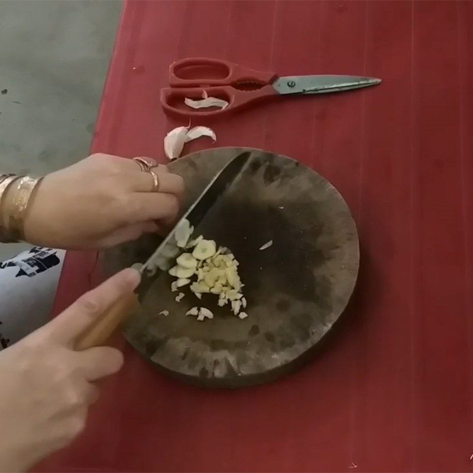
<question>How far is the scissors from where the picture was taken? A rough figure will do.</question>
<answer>About 95 cm.</answer>
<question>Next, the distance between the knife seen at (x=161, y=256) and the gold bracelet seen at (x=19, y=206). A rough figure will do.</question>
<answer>Just about 13 cm.</answer>
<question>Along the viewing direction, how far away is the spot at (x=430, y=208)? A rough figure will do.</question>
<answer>It's about 86 cm away.</answer>
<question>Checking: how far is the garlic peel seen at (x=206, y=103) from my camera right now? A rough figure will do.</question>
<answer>About 94 cm from the camera.</answer>
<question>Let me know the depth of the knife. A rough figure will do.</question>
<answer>The depth is 79 cm.</answer>
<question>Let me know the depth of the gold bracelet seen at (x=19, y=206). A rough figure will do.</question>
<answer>That's 76 cm.</answer>
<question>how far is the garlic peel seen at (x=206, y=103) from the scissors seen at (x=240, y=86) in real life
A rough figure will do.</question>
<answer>I'd say 4 cm.</answer>
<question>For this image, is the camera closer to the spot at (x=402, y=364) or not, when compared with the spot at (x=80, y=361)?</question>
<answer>No.</answer>
